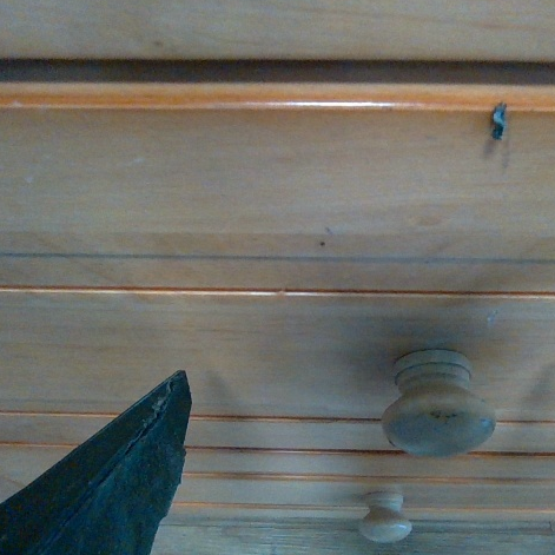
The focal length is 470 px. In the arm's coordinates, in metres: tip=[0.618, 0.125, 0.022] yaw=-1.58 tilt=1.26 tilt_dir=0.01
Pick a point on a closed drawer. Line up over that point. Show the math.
Closed drawer: pixel (311, 202)
Where the gripper would land: (371, 382)
Error right in the picture ~ -0.009 m
Error up in the picture ~ 0.004 m
Picture right, in the arm's axes = (cos(yaw), sin(yaw)) = (cos(-1.58), sin(-1.58)) = (-0.009, -1.000)
Picture up, in the arm's axes = (-sin(yaw), cos(yaw)) = (1.000, -0.009)
Move = error right * picture right + error up * picture up = -0.009 * (-0.009, -1.000) + 0.004 * (1.000, -0.009) = (0.004, 0.009) m
Goal = tip + move = (0.618, 0.125) + (0.004, 0.009) = (0.622, 0.134) m
Distance to move = sqrt(0.004**2 + 0.009**2) = 0.010 m
Lined up to begin with (within 0.02 m)? 0.010 < 0.02, so yes
